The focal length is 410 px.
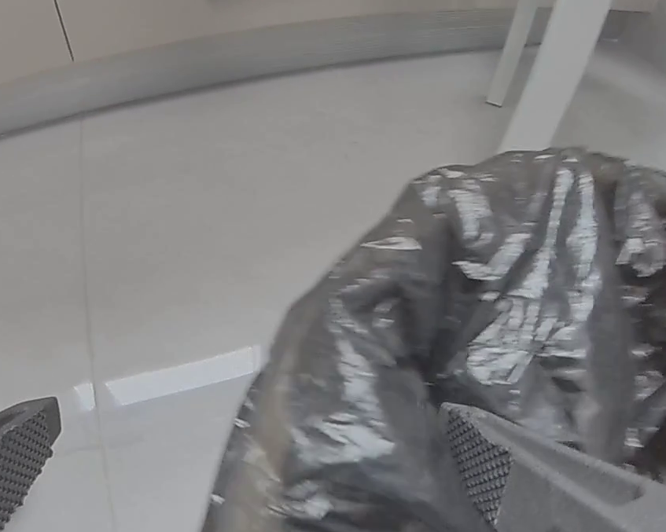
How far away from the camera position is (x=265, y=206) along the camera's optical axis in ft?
1.426

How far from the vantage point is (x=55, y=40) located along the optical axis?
34.5 cm

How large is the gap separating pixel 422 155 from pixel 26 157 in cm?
53.5

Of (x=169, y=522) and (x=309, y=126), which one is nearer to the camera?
(x=169, y=522)

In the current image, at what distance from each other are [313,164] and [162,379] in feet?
0.988

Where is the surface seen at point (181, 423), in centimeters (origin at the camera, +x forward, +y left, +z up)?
(29.6, 11.4, -12.7)

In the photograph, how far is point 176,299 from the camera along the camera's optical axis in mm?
356

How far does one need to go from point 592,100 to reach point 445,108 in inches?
13.31

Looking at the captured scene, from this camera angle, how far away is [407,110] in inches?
22.59

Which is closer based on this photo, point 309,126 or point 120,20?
point 120,20

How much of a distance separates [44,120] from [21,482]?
594 mm

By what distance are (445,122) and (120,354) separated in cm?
51.4

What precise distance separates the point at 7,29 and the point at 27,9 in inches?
1.36

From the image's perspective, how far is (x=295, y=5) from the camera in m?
0.457

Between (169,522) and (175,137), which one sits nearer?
(169,522)

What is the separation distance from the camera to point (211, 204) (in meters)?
0.426

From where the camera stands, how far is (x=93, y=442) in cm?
27.2

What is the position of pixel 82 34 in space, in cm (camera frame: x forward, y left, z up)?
(35.7, 28.1, 26.6)

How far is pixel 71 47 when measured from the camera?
14.26 inches

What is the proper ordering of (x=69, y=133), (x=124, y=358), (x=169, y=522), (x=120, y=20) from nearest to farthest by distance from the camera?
1. (x=169, y=522)
2. (x=124, y=358)
3. (x=120, y=20)
4. (x=69, y=133)

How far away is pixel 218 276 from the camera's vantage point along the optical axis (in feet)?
1.236

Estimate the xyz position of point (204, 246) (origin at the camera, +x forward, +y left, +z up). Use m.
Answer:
(0.394, 0.129, 0.019)

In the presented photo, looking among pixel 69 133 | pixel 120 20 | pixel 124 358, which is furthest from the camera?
pixel 69 133
